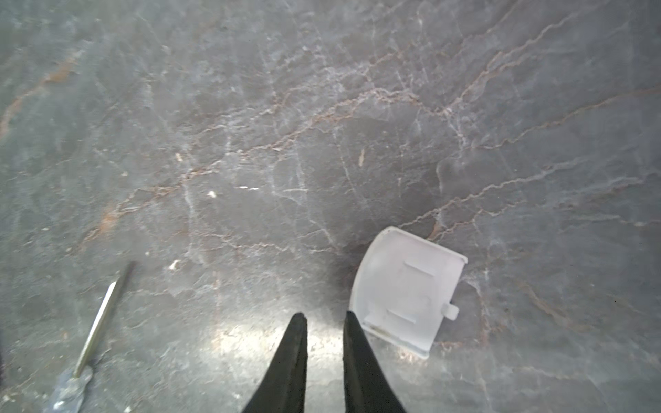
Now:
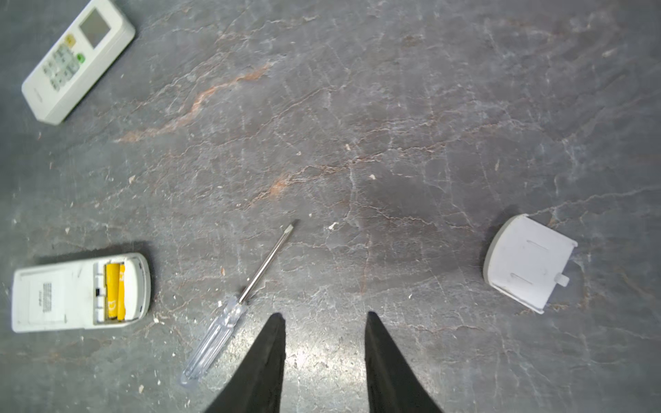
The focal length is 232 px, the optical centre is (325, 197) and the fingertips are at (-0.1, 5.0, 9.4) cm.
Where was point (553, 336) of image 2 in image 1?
[445, 384]
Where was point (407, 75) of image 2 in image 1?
[239, 43]
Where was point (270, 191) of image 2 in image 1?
[99, 228]
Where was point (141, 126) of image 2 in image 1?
out of view
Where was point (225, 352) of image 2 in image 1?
out of view
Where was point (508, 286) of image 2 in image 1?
[384, 325]
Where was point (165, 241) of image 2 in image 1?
out of view
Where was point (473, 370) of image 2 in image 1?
out of view
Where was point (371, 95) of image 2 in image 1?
[198, 80]
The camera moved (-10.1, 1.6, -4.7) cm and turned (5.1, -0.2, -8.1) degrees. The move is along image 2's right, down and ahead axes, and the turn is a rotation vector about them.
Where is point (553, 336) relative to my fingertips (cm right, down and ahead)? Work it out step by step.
Same point in image 1: (445, 384)
Lens distortion: small
With the camera's turn undone = (445, 384) rotated by (-5.1, 0.2, 8.1) degrees = (425, 438)
Shift in x = 425 − 553 = -128 px
Pixels from centre = 425 − 325 = 100 px
Depth = (focal length × move right − pixels from centre × move ahead) / shift = (232 × (-10.1) − 100 × (-4.7)) / (-128) = (-2343.2 − (-470)) / (-128) = -1873.2 / (-128) = 14.6 cm
Right of the camera ≈ 14.4 cm
Down from the camera ≈ 8.2 cm
From the fingertips = (right, down, depth) − fingertips = (14.4, 8.2, 14.6) − (-0.1, 5.0, 9.4) = (14.5, 3.2, 5.2) cm
Between the fingers? no
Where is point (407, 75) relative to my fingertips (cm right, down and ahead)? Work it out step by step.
Same point in image 1: (239, 43)
Lens distortion: small
With the camera's turn undone = (239, 43) rotated by (-5.1, 0.2, 8.1) degrees = (264, 62)
Shift in x = 264 − 407 = -143 px
Pixels from centre = 264 − 325 = -61 px
Depth = (focal length × move right − pixels from centre × move ahead) / shift = (232 × (-10.1) − (-61) × (-4.7)) / (-143) = (-2343.2 − 286.7) / (-143) = -2629.9 / (-143) = 18.4 cm
Right of the camera ≈ 6.6 cm
Down from the camera ≈ -9.1 cm
From the fingertips = (right, down, depth) − fingertips = (6.6, -9.1, 18.4) − (-0.1, 5.0, 9.4) = (6.7, -14.1, 9.0) cm
Between the fingers? no
